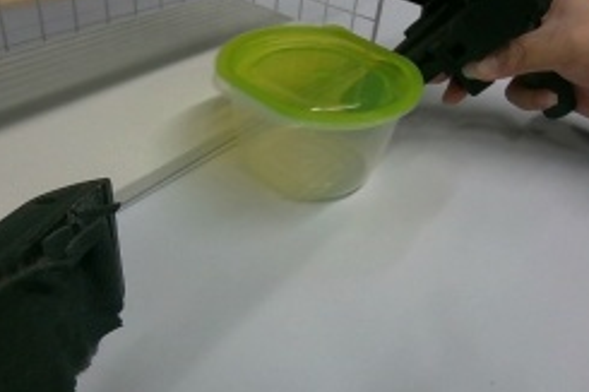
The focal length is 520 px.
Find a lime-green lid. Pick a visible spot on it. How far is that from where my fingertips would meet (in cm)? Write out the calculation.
Where the fingertips would meet: pixel (374, 212), depth ≈ 11.2 cm
Lime-green lid: pixel (320, 75), depth ≈ 30.9 cm
Forward = object depth - fingertip depth = 30.9 - 11.2 = 19.7 cm
Right of the fingertips ≈ -1.3 cm
Down from the fingertips ≈ -6.9 cm
Total distance = √(forward² + right² + down²) = √(19.7² + (-1.3)² + (-6.9)²) = 20.9 cm
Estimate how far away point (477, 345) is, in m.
0.221
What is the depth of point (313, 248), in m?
0.252
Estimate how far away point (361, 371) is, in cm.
20.3
